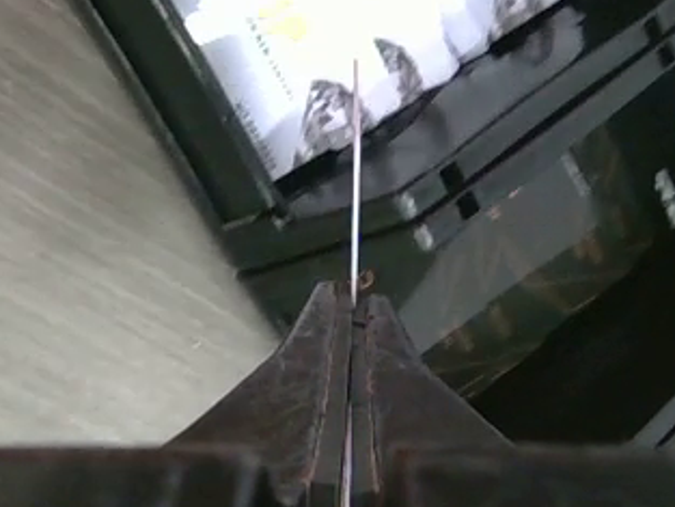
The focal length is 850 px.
Guess how far point (59, 132) is from the lens.
a: 26.0cm
b: 16.9cm
Answer:
a
Which one is less deep in the scene, point (423, 376) or point (335, 48)?
a: point (423, 376)
b: point (335, 48)
Answer:
a
point (563, 277) further from lens than point (167, 223)
a: No
b: Yes
Answer:
b
Between point (59, 132) and point (182, 195), what's the distance?
a: 4.3cm
b: 1.5cm
c: 2.5cm
Answer:
a
Camera-to-point (568, 119) range?
a: 12.6cm
b: 96.4cm
c: 24.8cm
d: 48.9cm
Answer:
c
Could you tell me how far apart point (568, 119) and point (335, 48) really are?
a: 4.3cm
b: 7.7cm
Answer:
b
Please tell me the depth of point (182, 195) as seen from the camera.
a: 46.2cm
b: 28.0cm
Answer:
b
